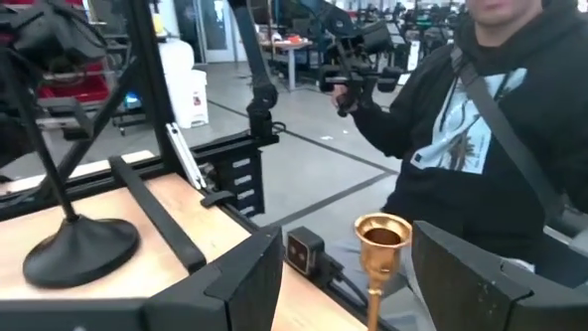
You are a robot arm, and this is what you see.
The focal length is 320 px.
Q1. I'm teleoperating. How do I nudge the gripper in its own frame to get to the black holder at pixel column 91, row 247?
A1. 16.0 centimetres left; 5.6 centimetres down; 8.5 centimetres forward.

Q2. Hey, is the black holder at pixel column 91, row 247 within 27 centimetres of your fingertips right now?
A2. Yes.

